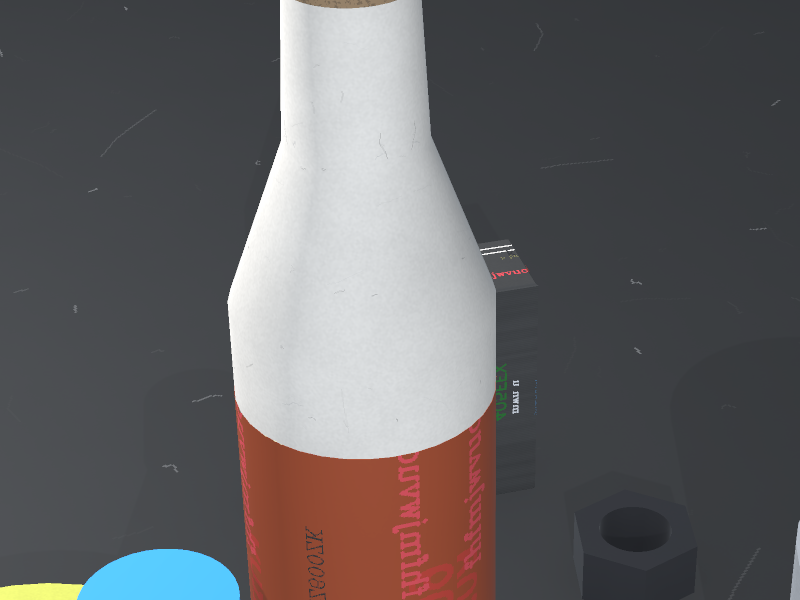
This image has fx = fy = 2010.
How much farther away does the point at x=692, y=5 sit than the point at x=455, y=430? Roughly is fine.
Answer: About 48 cm further away.
How far is the point at x=647, y=547 from me, looking through this camera? Roughly is fine.
Answer: Close to 58 cm.
between the point at x=634, y=595 and the point at x=756, y=39 which is further from camera
Answer: Probably the point at x=756, y=39.
What's the z-distance of the point at x=383, y=397 from the camera? Roughly is fine.
Answer: The depth is 43 cm.
From where this photo was taken, how far away is the point at x=753, y=102? Roughly is fine.
Answer: It's roughly 83 cm from the lens.
Not the pixel distance, the real one: how far is the point at x=756, y=39 from the point at x=692, y=5? Roughly is fine.
Answer: Just about 4 cm.
